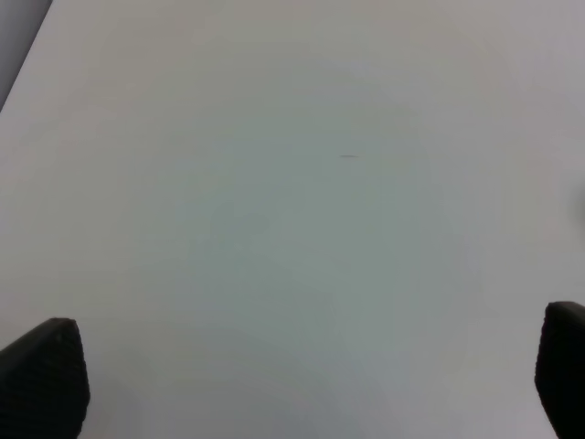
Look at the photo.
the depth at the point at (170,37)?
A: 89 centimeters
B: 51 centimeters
B
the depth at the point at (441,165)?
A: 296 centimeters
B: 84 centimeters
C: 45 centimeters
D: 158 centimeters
C
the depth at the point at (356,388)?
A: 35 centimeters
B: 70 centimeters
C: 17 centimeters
A
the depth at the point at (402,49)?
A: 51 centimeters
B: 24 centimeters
A
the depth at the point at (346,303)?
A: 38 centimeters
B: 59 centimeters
A
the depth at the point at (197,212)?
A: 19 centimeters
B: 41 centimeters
B
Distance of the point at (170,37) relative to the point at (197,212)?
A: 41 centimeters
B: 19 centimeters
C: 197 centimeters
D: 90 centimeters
B
